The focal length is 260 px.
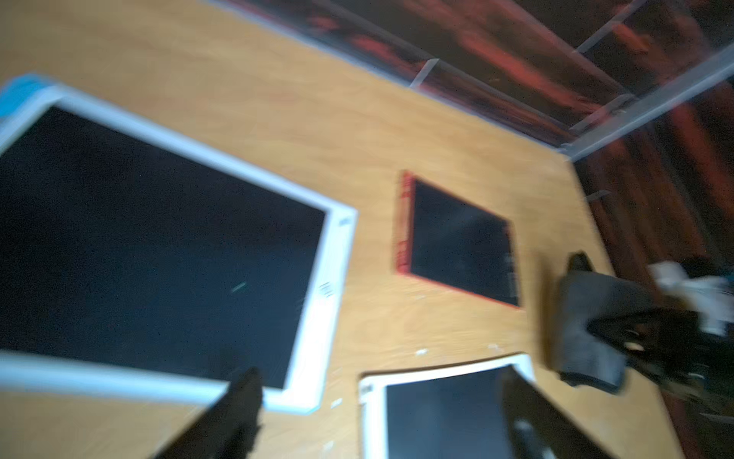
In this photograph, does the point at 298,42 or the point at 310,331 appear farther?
the point at 298,42

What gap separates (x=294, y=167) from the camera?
295 mm

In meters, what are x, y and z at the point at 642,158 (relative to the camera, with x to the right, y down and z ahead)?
(0.605, -0.156, 0.579)

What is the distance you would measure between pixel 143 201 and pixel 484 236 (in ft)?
1.371

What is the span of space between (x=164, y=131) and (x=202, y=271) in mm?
134

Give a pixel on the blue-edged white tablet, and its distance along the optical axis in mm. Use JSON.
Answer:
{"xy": [158, 246], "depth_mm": 209}

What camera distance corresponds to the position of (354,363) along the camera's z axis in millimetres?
251

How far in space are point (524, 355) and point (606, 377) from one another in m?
0.089

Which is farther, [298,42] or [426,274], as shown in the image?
[298,42]

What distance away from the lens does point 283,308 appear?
237 mm

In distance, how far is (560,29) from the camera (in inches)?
16.32

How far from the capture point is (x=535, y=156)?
61.5 cm

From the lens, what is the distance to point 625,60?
0.483 meters

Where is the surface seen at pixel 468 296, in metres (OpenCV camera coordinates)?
(0.128, 0.083, 0.352)

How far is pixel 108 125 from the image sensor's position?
0.728ft

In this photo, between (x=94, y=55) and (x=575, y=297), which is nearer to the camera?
(x=94, y=55)

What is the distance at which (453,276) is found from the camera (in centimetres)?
34.8

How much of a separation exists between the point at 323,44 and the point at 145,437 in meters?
0.458
